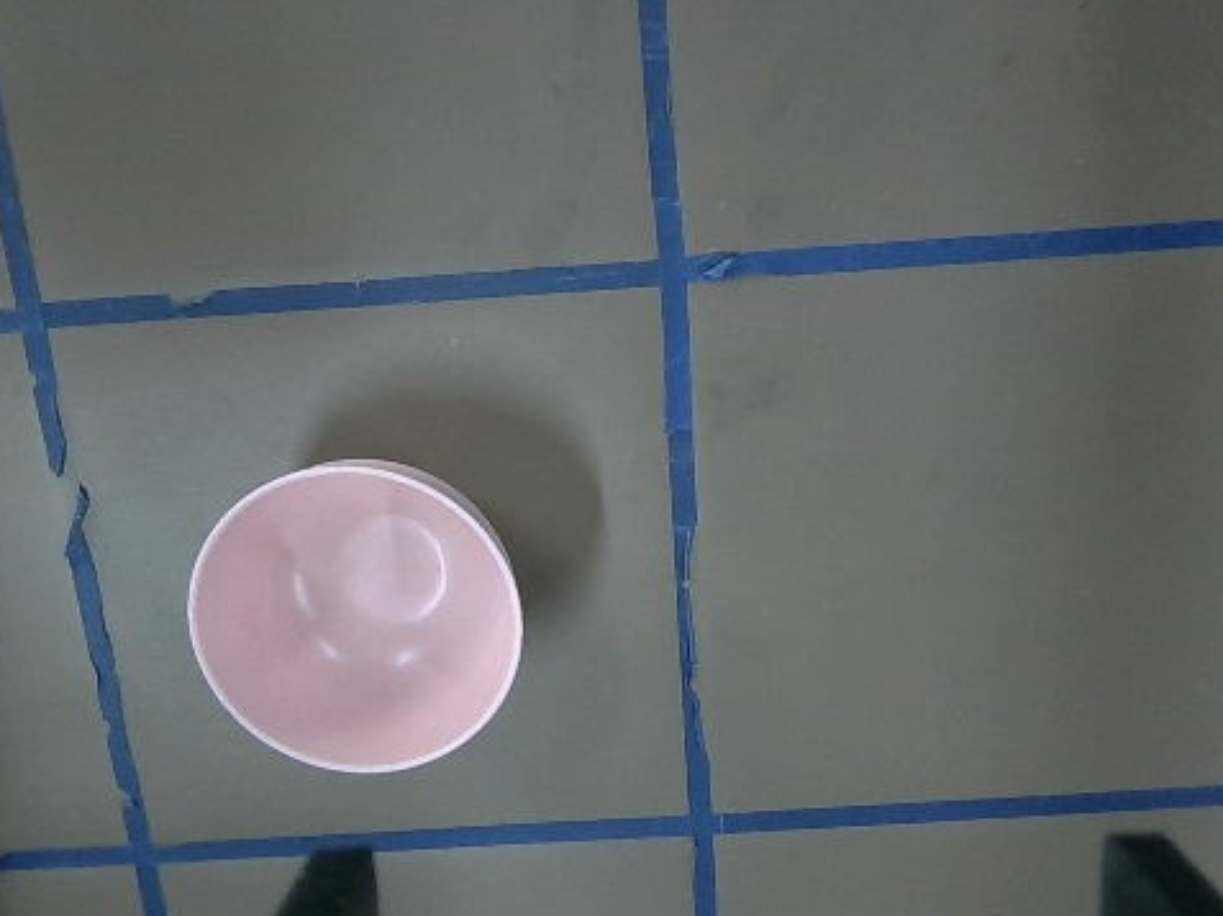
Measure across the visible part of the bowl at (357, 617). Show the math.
True size ≈ 11.5 cm
Edge pixels: (318, 468), (393, 769)
Apparent size = sqrt((393 - 318)^2 + (769 - 468)^2) = 310 px
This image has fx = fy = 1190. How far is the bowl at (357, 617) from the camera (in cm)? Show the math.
Distance from the camera = focal length * true size / apparent size = 1190 * 11.5 / 310 = 44.1 cm
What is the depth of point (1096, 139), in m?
0.43
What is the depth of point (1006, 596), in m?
0.48
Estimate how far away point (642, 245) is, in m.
0.44
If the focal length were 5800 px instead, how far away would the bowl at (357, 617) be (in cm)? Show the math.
Distance from the camera = focal length * true size / apparent size = 5800 * 11.5 / 310 = 215.2 cm
